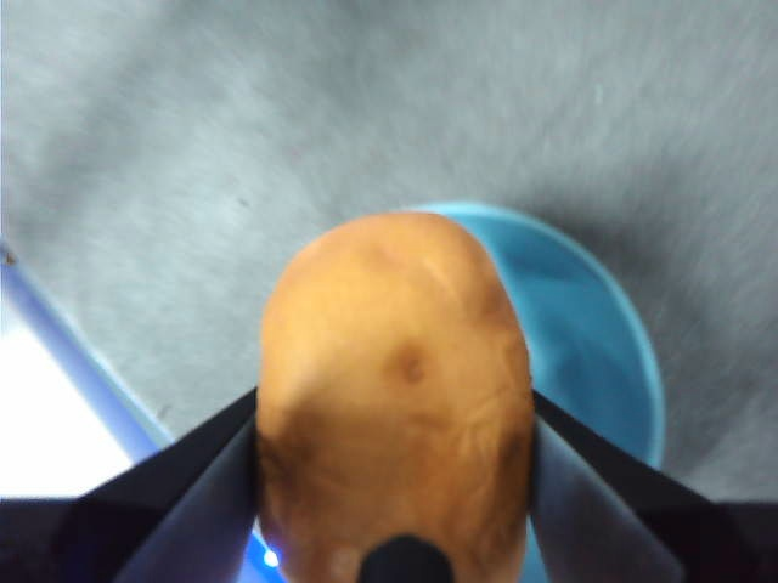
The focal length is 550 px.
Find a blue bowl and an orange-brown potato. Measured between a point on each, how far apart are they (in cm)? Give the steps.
Blue bowl: at (592, 363), depth ≈ 19.1 cm
Orange-brown potato: at (395, 409), depth ≈ 9.0 cm
Difference in the image plane ≈ 6.8 cm
Depth difference = 19.1 - 9.0 = 10.1 cm
Straight-line distance = sqrt(difference in the image plane^2 + depth difference^2) = sqrt(6.8^2 + 10.1^2) = 12.2 cm
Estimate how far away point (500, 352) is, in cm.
9.8
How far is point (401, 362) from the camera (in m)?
0.092
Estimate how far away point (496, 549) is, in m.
0.094
